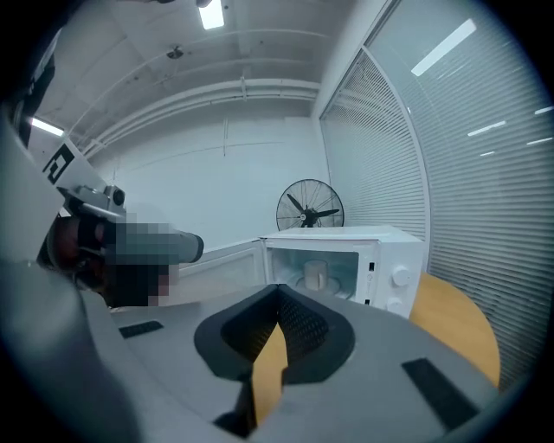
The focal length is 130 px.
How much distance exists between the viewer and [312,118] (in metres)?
1.675

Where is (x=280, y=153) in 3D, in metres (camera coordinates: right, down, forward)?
(0.042, -0.935, 1.705)

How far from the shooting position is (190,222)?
163.3 centimetres

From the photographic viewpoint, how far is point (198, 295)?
9.75 inches

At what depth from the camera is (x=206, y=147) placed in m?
1.638

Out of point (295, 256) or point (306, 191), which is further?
point (306, 191)

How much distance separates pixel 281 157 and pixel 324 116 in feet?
2.642

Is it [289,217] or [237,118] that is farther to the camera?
[237,118]

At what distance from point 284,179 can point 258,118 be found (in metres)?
1.088

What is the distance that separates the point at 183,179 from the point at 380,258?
220.8 cm

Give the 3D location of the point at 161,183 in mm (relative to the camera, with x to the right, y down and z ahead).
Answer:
(-1784, -564, 1576)

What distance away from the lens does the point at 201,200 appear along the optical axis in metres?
1.642

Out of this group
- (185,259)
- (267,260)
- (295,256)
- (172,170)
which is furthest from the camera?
(172,170)

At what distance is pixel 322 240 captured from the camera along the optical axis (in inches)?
12.74

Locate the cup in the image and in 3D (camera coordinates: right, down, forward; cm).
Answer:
(315, 276), at (12.3, 18.3, 40.0)

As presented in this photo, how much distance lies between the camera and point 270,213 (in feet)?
5.557

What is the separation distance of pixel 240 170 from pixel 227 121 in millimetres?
887

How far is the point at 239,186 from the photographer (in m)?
1.675
